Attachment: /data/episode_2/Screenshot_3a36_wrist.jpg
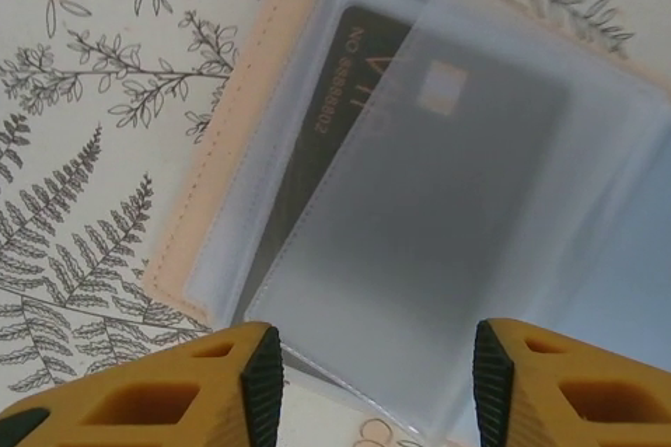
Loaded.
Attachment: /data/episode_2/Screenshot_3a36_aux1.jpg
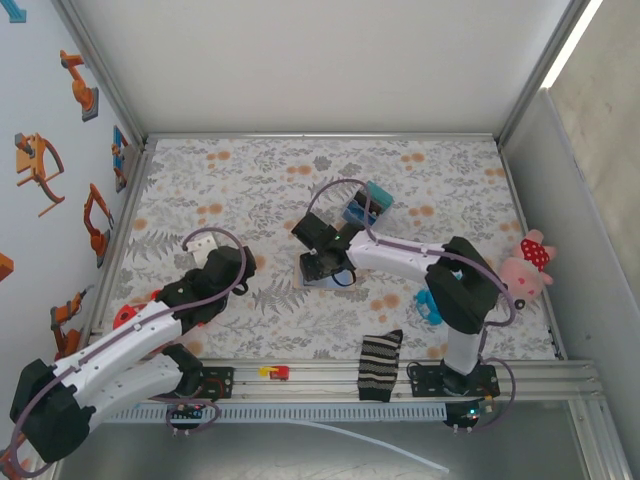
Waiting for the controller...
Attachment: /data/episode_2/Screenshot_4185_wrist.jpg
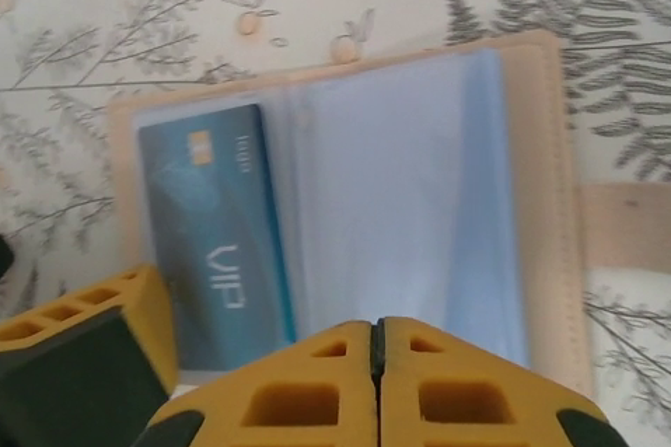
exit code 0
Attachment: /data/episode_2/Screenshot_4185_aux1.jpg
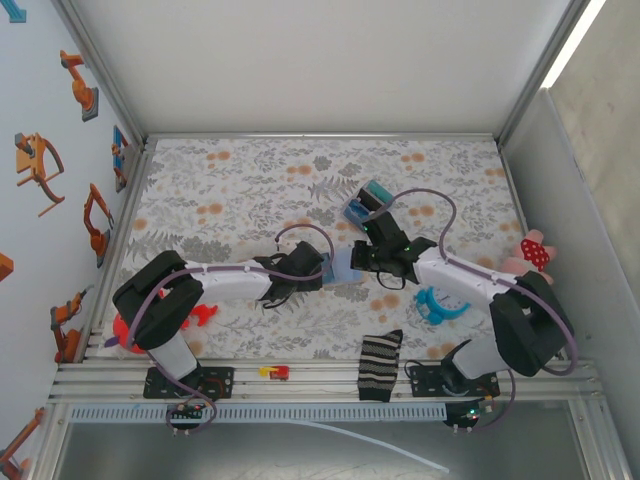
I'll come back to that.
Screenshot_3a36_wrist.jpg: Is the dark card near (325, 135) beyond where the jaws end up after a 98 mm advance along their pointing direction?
no
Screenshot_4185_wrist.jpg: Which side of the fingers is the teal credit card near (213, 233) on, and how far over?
left: 54 mm
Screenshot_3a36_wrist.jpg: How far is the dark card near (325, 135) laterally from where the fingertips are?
left: 12 mm
